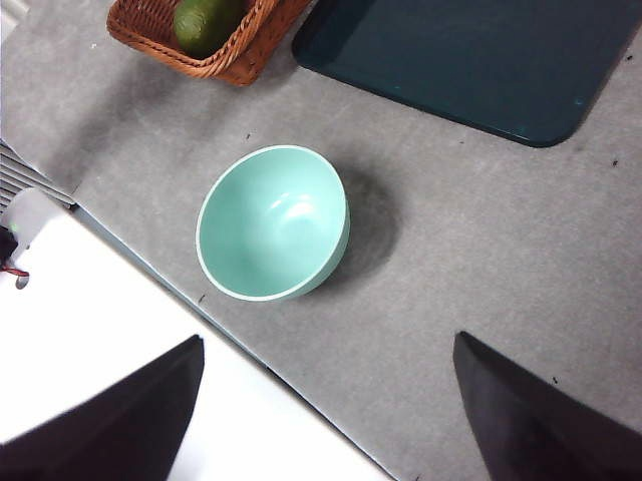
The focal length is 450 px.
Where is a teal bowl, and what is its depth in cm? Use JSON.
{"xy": [273, 229], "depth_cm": 38.0}
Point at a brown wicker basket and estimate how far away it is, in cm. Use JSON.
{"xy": [138, 24], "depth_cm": 48.9}
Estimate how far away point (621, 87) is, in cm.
31.9
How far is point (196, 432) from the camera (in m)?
0.351
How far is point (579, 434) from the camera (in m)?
0.074
